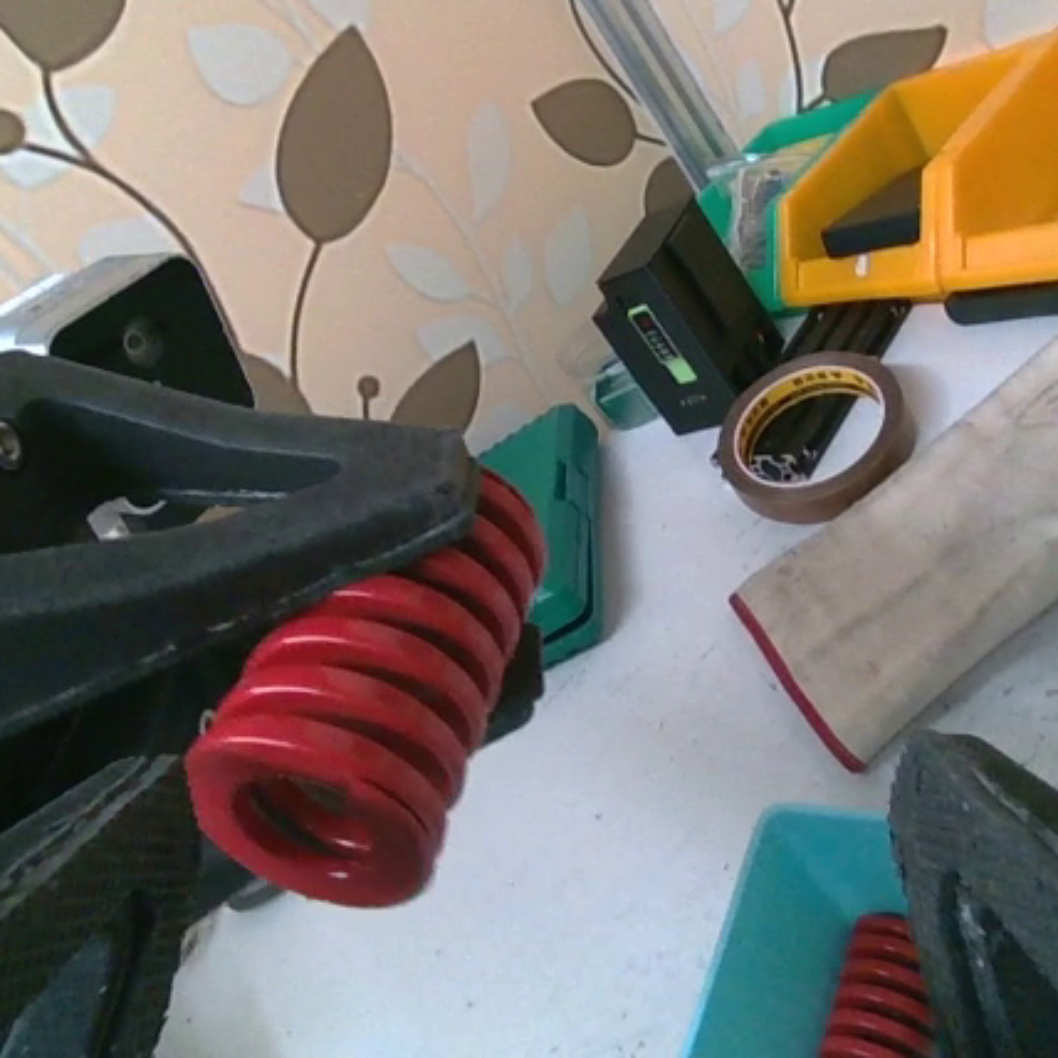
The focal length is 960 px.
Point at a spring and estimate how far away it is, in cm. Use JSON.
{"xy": [330, 762], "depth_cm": 9.3}
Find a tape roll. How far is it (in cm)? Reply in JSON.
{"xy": [812, 376], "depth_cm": 52.3}
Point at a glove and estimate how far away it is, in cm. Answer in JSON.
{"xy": [987, 527], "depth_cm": 37.5}
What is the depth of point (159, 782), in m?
0.088
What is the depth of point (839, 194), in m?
0.622
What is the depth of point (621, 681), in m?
0.485
